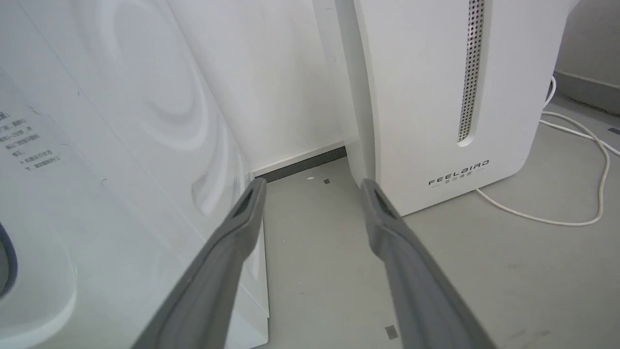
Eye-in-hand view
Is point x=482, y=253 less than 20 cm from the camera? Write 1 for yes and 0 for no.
0
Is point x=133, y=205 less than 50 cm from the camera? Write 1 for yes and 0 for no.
1
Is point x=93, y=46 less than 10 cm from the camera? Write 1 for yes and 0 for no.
0
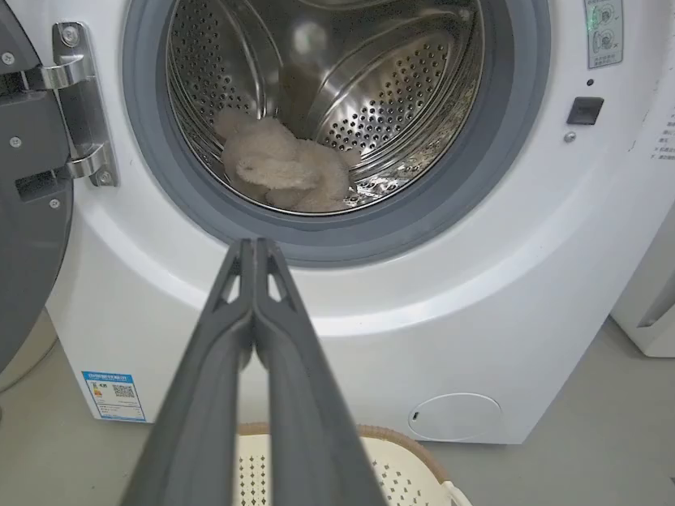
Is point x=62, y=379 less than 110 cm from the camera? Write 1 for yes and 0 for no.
1
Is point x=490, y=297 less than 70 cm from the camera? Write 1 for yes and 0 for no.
1
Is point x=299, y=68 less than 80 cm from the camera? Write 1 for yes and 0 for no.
1
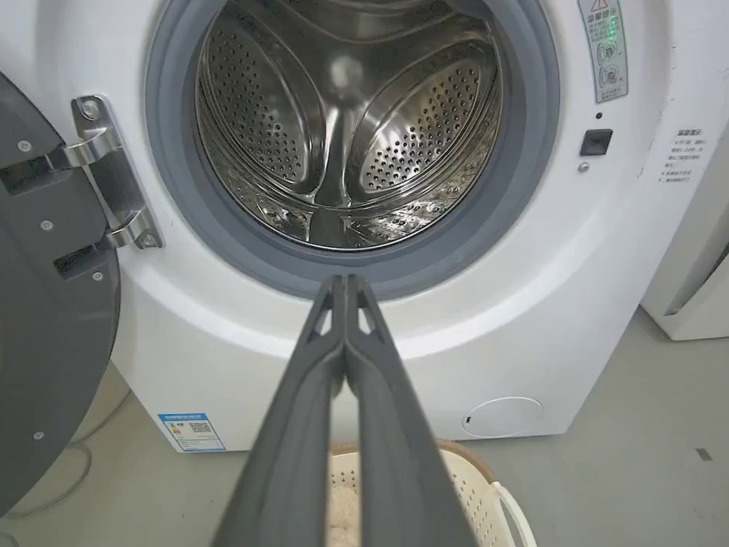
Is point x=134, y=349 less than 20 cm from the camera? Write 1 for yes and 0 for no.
0
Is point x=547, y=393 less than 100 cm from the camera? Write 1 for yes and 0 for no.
1
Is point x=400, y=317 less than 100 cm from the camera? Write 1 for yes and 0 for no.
1
